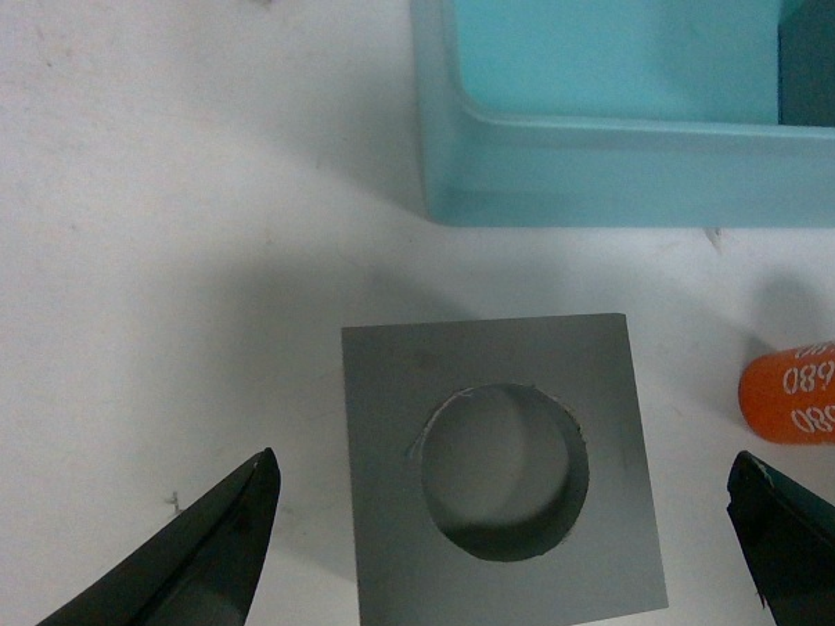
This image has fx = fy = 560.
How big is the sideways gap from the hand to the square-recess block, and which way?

1.0 centimetres right

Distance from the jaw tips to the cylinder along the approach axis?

10.4 centimetres

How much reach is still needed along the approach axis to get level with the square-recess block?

4.1 centimetres

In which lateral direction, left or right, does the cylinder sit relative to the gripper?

right

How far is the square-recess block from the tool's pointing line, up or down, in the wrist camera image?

6.0 centimetres down

